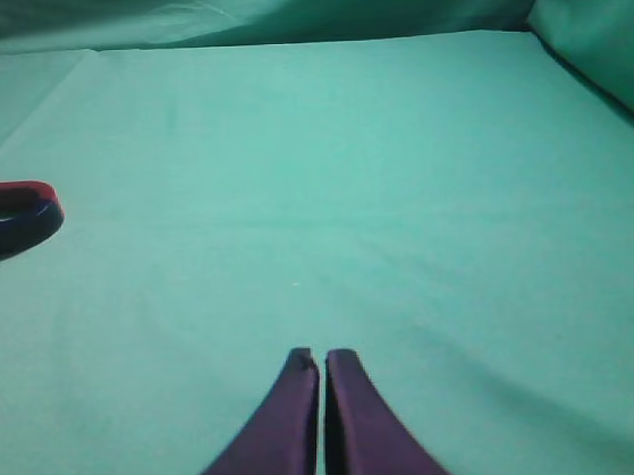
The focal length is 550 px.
Tell me the distance between the camera and the point at (x=34, y=391). Tell me briefly.
Around 26.7 centimeters.
Please report the distance between the lens and the point at (x=231, y=115). Answer in a sentence.
It's 48.4 centimeters away.
What's the camera's distance to the point at (x=427, y=189)? Tell me briefly.
39.7 centimeters from the camera.
what depth is the point at (x=501, y=456) at
Tell me briefly.
Close to 24.1 centimeters.
Find the distance between the point at (x=248, y=374) and the camera. Tell me briefly.
Close to 27.3 centimeters.
need distance the point at (x=231, y=115) to the point at (x=34, y=391)
Tell me briefly.
About 28.8 centimeters, straight-line.
